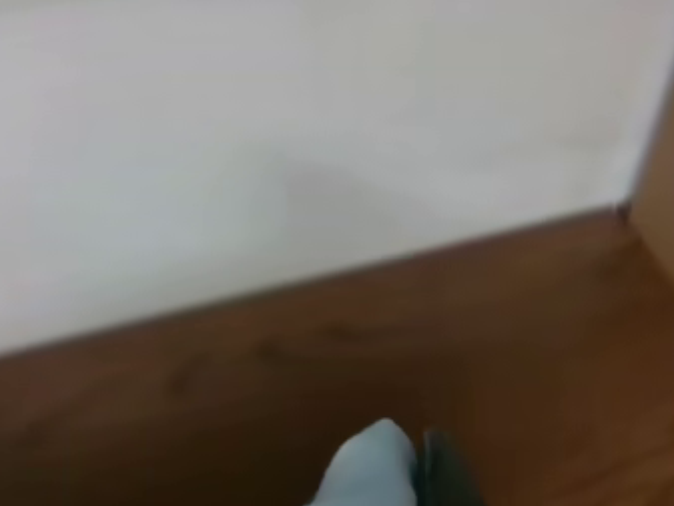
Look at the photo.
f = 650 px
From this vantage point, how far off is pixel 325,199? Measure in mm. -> I'd estimate 661 millimeters.
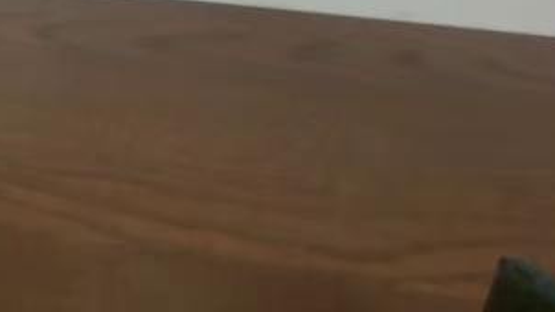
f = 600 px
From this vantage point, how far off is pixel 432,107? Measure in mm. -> I'd estimate 480 millimeters.
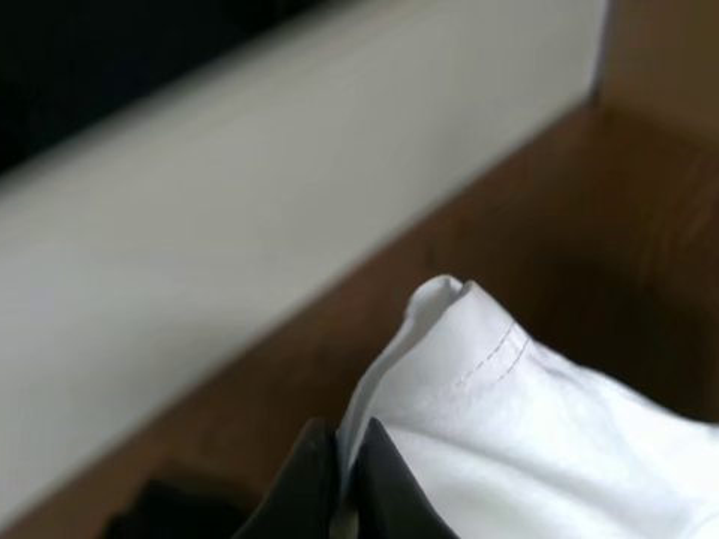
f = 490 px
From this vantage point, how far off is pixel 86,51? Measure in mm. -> I'd estimate 483 millimeters.
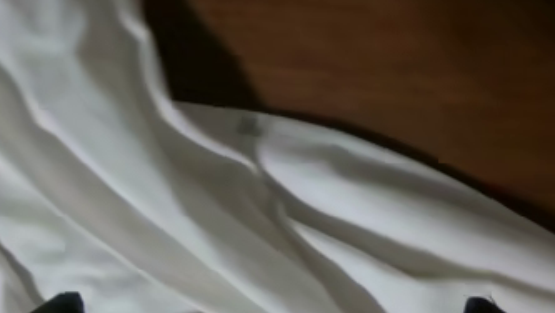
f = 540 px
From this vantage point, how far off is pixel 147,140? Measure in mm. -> I'd estimate 243 millimeters.
